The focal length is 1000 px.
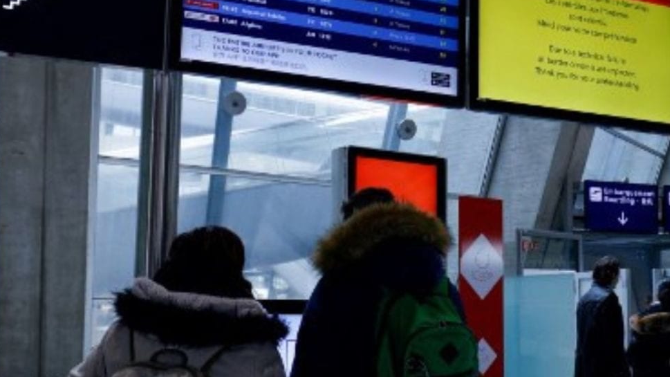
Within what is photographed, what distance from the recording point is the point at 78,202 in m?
7.07

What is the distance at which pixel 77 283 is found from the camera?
7.10 meters

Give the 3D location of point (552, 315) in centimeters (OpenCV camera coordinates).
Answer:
(207, 121, 957)

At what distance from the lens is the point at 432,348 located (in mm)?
2493

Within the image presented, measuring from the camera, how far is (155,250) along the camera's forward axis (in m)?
3.10

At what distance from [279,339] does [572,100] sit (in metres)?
2.47

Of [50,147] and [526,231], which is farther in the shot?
[526,231]

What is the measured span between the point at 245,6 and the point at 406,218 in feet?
4.67

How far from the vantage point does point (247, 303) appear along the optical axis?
2522mm

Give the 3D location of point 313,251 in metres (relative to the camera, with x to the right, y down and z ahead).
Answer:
(-0.06, 0.17, 2.73)

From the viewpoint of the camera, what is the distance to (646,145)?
13.3 m

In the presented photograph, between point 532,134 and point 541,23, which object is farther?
point 532,134

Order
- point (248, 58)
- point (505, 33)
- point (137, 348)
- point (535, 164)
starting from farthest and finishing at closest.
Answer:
point (535, 164), point (505, 33), point (248, 58), point (137, 348)

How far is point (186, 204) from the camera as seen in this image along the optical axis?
9462mm

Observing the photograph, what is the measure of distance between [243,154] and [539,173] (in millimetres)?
3594

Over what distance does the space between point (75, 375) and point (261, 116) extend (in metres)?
7.42

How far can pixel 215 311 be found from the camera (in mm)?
2468

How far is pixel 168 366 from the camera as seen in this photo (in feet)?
7.97

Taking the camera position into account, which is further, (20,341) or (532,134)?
(532,134)

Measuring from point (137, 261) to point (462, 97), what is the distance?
1.58 metres

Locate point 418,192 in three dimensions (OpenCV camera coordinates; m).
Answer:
(0.39, 0.02, 4.65)

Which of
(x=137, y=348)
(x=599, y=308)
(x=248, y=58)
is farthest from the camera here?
(x=599, y=308)

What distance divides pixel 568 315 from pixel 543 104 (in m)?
5.38
